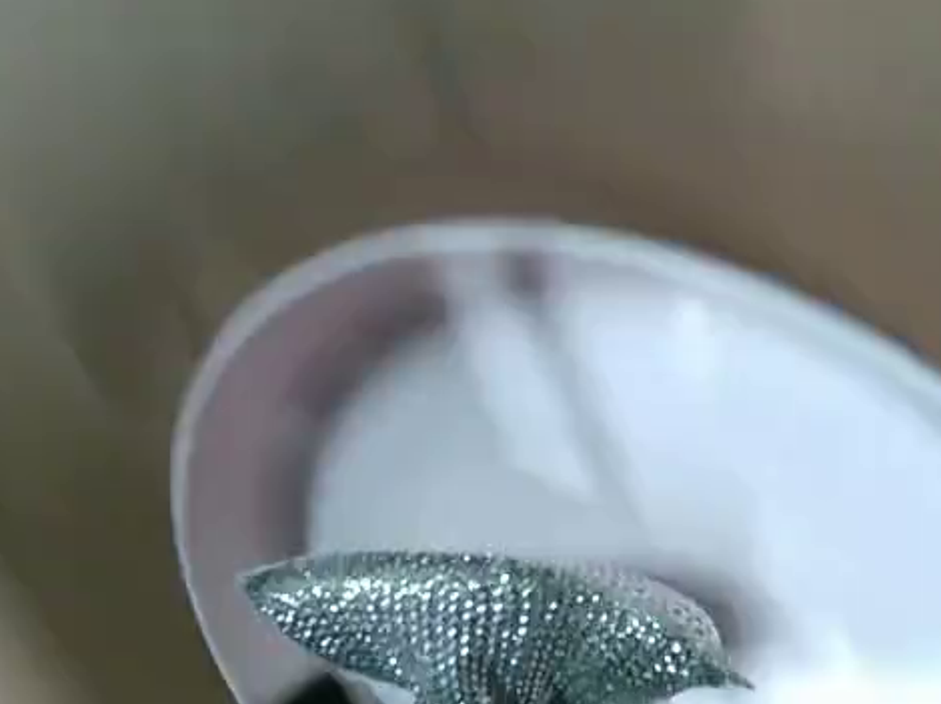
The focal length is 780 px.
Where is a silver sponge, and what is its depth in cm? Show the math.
Pixel: (485, 627)
Edges: (247, 593), (678, 693)
Size in pixels = √((678 − 247)² + (693 − 593)²) = 442 px
Real size ≈ 7.4 cm
Distance = focal length × real size / size in pixels = 780 × 7.4 / 442 = 13.1 cm
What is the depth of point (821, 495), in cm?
11.9
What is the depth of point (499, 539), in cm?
15.5
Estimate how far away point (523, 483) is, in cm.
14.5
